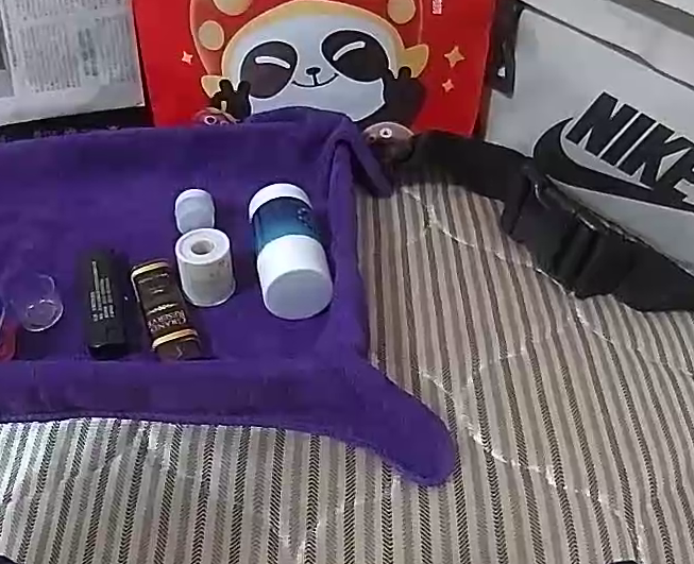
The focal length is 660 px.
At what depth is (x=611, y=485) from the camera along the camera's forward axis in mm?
273

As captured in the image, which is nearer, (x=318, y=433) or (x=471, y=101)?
(x=318, y=433)

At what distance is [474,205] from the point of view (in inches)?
16.67

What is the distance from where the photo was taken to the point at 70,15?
0.382 meters

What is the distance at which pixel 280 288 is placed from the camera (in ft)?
1.050

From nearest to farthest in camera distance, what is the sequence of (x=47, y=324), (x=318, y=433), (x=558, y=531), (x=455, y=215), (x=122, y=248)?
(x=558, y=531)
(x=318, y=433)
(x=47, y=324)
(x=122, y=248)
(x=455, y=215)

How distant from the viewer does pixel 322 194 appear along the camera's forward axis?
0.406m

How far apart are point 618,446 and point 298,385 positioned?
0.514 ft

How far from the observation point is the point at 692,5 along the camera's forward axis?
0.295m

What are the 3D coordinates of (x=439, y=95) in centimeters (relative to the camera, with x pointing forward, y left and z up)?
(42.6, -6.2, 12.7)

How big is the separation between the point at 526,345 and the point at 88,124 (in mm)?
346

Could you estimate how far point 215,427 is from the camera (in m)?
0.291

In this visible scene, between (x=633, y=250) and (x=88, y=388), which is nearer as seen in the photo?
(x=88, y=388)

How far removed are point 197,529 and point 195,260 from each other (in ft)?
0.446

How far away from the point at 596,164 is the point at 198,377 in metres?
0.270

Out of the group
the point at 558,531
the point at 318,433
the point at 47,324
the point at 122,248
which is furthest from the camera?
the point at 122,248

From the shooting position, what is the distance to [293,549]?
250 mm

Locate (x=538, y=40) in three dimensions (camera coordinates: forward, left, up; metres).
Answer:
(0.379, -0.120, 0.153)

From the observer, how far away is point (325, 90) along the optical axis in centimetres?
41.8

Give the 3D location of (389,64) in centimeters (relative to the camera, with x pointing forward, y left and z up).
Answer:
(40.8, -2.8, 14.2)

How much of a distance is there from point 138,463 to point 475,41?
0.319m

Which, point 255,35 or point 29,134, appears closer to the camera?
point 255,35

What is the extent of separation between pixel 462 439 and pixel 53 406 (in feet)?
0.628
